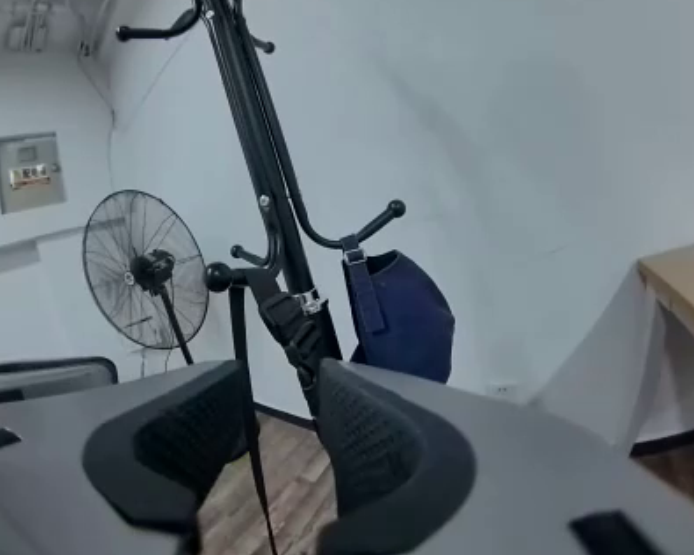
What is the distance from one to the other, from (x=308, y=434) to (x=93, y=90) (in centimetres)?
311.1

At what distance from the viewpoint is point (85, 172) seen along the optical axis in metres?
1.332

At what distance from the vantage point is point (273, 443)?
4.555 feet

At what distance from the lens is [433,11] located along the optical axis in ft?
1.779

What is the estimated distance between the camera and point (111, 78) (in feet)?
4.188

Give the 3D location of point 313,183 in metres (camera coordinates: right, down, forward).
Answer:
(-0.108, -0.325, 0.887)

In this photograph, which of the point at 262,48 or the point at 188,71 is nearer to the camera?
the point at 262,48

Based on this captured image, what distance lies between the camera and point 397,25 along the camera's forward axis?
1.940ft

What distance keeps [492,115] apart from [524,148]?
0.386 feet

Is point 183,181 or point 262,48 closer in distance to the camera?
point 262,48

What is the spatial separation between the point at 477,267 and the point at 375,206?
1.144ft

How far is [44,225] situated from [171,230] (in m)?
1.251

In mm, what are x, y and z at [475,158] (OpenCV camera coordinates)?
(356, -301, 669)

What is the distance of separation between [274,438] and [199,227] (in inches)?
49.70

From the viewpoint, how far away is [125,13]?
95.5 centimetres

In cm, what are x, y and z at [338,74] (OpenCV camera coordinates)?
(0.1, -64.0, 71.2)

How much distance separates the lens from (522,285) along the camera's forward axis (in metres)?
0.729

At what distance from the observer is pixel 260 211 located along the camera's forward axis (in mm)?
271

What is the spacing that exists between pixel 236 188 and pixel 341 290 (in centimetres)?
64.0

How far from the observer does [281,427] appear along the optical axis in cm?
147.2

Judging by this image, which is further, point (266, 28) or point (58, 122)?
point (58, 122)

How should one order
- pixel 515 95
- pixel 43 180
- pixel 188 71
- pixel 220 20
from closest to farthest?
pixel 220 20
pixel 515 95
pixel 188 71
pixel 43 180

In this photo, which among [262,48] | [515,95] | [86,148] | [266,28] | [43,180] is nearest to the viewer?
[262,48]
